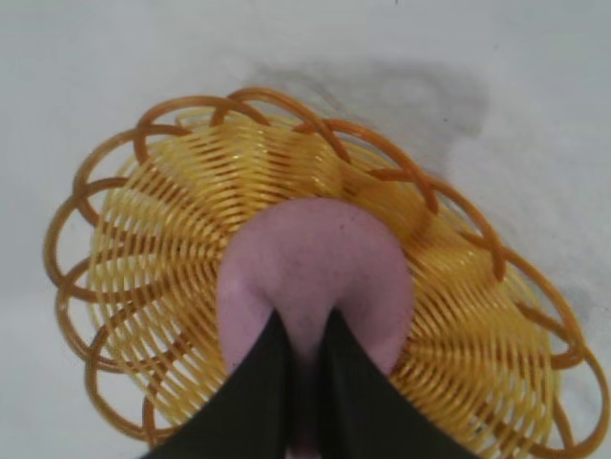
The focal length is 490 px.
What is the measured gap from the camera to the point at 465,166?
18.8 centimetres

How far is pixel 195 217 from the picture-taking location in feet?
0.573

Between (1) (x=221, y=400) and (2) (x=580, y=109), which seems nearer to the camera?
(1) (x=221, y=400)

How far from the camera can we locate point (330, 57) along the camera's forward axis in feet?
0.620

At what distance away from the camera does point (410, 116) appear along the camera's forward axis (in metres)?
0.189

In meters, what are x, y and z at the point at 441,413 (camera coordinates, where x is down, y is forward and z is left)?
(0.067, 0.171, -0.046)

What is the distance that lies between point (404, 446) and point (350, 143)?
0.124 m

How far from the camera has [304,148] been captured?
169mm

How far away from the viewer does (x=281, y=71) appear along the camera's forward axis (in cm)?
19.0

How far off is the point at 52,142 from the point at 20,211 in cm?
3.3

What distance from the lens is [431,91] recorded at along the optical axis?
7.39 inches

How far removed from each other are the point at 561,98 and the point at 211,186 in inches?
5.22

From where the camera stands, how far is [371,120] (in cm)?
19.0

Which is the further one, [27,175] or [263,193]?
[27,175]

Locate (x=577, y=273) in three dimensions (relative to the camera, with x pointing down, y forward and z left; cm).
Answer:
(2.1, 19.0, -10.3)

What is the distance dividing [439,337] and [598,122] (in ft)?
0.323

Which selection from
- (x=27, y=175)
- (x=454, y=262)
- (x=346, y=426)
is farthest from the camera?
(x=27, y=175)

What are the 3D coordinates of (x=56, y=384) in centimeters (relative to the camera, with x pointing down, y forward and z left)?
(7.4, 22.0, 11.2)

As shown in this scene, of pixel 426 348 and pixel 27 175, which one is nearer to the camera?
pixel 426 348

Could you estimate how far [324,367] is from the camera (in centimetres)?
10.4

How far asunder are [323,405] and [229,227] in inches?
3.18

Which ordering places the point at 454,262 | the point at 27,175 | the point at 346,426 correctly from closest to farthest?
the point at 346,426
the point at 454,262
the point at 27,175
